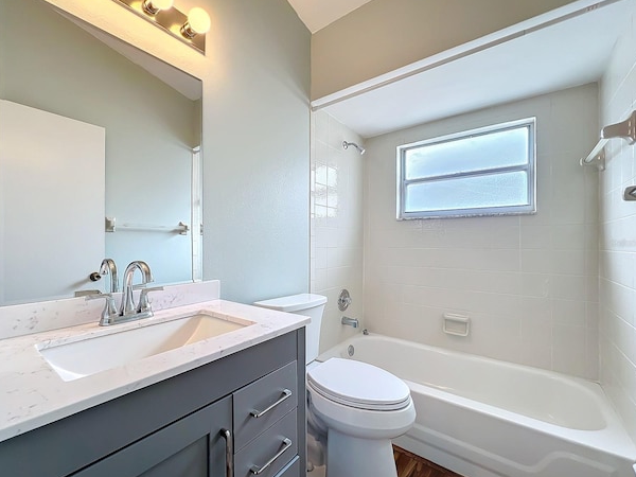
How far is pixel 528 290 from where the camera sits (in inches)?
74.1

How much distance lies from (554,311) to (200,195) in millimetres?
2181

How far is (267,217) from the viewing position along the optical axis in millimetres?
1577

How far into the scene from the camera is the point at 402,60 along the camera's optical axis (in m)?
1.55

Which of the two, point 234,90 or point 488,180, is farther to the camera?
point 488,180

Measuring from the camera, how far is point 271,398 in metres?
0.83

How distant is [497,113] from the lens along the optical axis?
78.9 inches

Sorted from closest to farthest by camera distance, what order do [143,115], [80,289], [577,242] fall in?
[80,289] < [143,115] < [577,242]

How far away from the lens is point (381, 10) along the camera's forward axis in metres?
1.64

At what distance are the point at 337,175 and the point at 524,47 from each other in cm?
125

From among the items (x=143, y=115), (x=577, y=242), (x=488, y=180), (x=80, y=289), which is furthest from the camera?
(x=488, y=180)

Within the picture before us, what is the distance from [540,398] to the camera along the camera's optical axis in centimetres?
178

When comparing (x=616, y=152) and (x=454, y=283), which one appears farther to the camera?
(x=454, y=283)

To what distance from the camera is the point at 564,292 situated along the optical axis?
70.1 inches

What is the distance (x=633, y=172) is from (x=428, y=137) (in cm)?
126

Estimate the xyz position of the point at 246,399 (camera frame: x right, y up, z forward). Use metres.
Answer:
(-0.19, -0.43, 0.75)

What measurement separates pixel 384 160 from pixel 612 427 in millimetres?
2065

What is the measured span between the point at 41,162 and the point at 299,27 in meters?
1.68

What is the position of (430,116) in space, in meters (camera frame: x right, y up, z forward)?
(0.84, 0.91, 2.15)

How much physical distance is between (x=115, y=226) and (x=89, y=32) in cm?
66

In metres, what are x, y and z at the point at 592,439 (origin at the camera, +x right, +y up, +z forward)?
(1.13, -0.83, 1.19)

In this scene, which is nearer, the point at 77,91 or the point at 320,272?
the point at 77,91

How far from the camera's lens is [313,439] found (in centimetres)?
143
